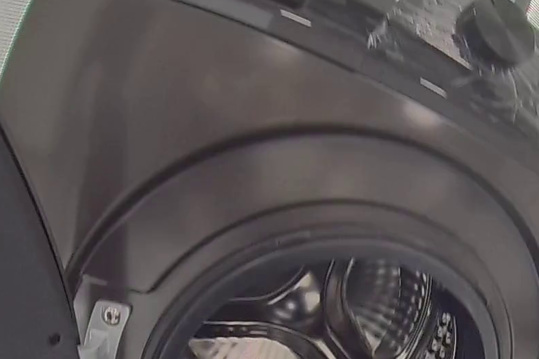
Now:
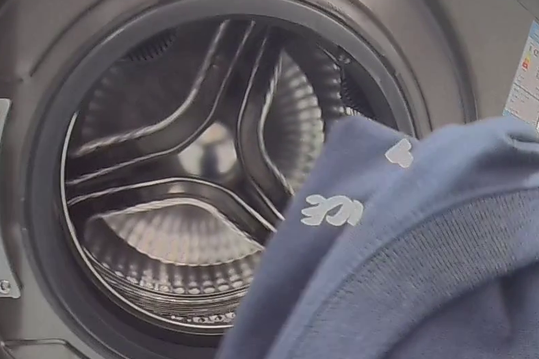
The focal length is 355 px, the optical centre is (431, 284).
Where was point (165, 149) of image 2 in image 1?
[255, 295]
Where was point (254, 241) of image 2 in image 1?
out of view
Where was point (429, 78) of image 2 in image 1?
[514, 299]
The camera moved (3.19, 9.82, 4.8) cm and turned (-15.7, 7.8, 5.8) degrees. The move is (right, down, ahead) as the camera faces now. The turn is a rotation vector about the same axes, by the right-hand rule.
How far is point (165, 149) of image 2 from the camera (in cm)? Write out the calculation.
Same point in image 1: (255, 295)
Lens distortion: too large to triangulate
Estimated depth ≈ 38.6 cm
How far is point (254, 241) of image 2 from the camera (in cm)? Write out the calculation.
Same point in image 1: out of view, so can't triangulate
Estimated depth ≈ 53.3 cm
